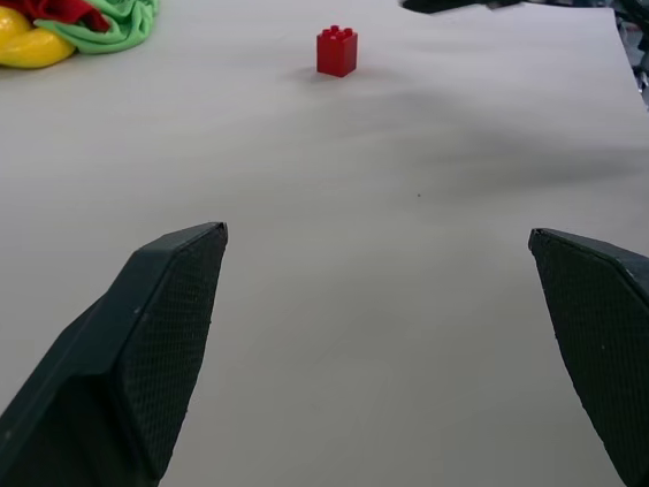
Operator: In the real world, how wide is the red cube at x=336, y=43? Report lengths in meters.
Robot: 0.039 m
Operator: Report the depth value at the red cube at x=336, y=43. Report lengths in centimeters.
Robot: 44.2 cm
